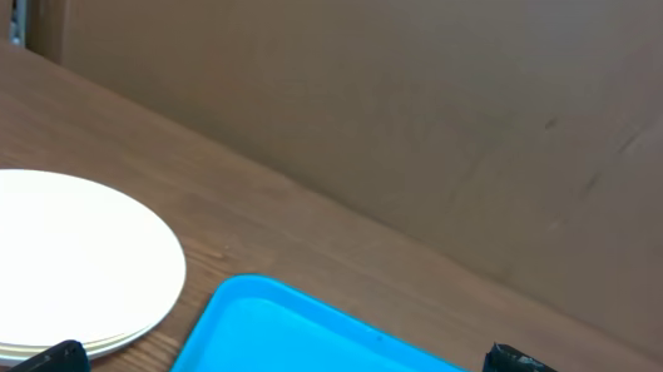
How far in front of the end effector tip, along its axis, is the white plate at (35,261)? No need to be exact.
About 17cm, forward only.
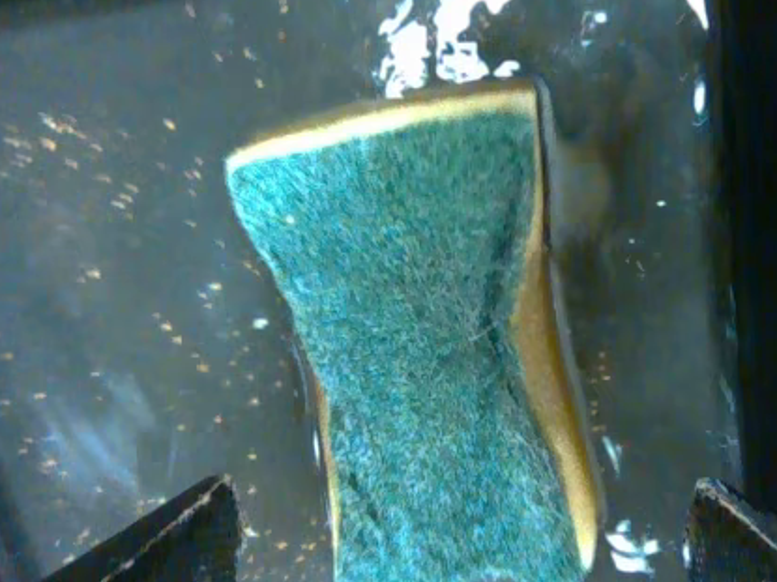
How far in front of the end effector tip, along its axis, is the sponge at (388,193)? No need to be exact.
About 2cm, forward only.
